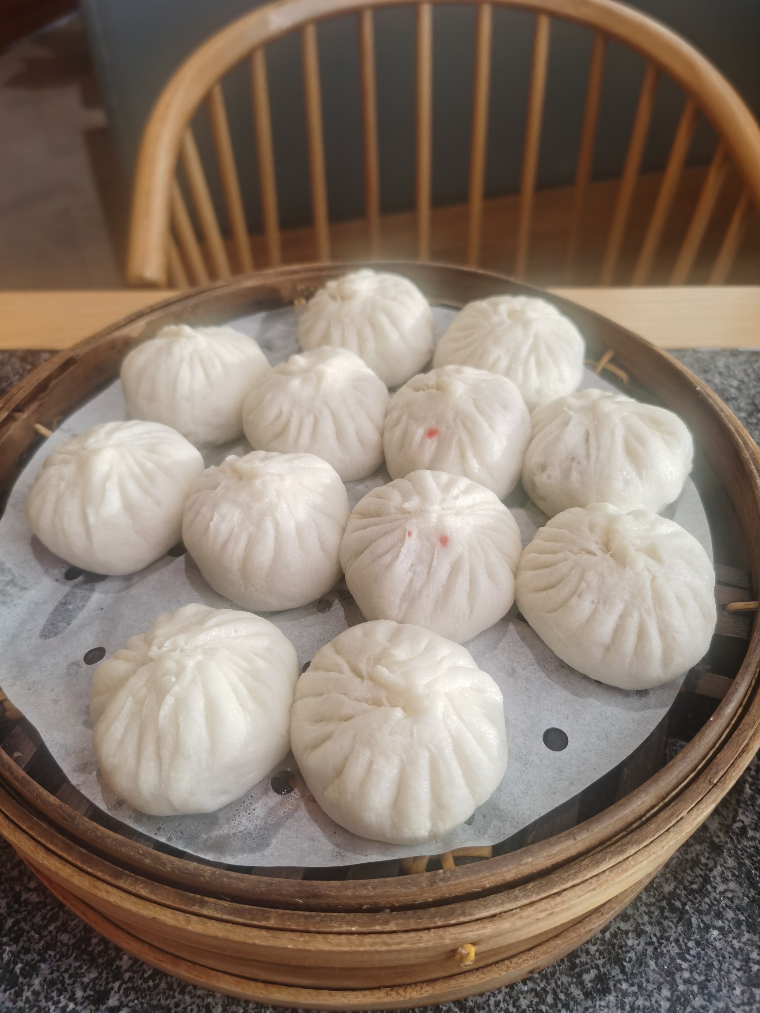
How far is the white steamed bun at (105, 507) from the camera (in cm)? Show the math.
Edge pixels: (30, 492), (189, 492)
Physical size: about 6.5 cm
Size in the image = 189 - 30 = 159 px
Focal length: about 790 px
Depth = focal length * physical size / size in the image = 790 * 6.5 / 159 = 32.3 cm
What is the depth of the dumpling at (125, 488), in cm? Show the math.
Edge pixels: (29, 494), (187, 494)
Physical size: about 6.5 cm
Size in the image = 187 - 29 = 158 px
Depth = focal length * physical size / size in the image = 790 * 6.5 / 158 = 32.5 cm
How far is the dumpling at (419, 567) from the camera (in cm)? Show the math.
Edge pixels: (339, 551), (521, 551)
Physical size: about 6.9 cm
Size in the image = 521 - 339 = 182 px
Depth = focal length * physical size / size in the image = 790 * 6.9 / 182 = 30.0 cm
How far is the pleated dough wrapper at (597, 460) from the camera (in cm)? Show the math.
Edge pixels: (525, 452), (693, 452)
Physical size: about 7.2 cm
Size in the image = 693 - 525 = 168 px
Depth = focal length * physical size / size in the image = 790 * 7.2 / 168 = 33.9 cm
